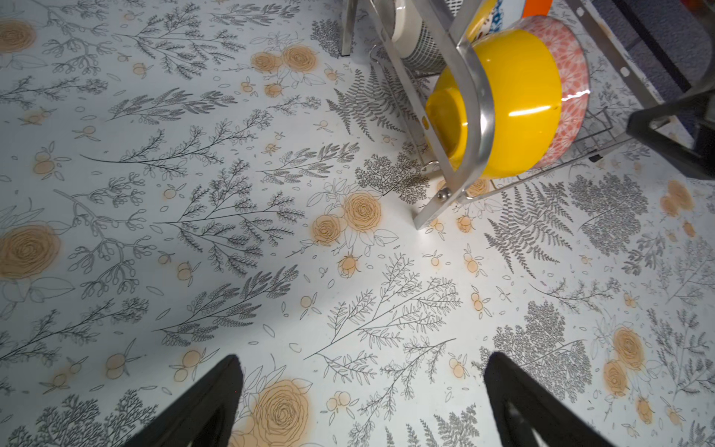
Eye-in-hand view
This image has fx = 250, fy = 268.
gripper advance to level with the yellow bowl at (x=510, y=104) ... 0.125 meters
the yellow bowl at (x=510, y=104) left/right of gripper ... right
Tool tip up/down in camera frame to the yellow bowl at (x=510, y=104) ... up
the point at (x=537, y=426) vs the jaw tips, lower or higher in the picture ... lower
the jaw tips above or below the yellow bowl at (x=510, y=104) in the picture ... below
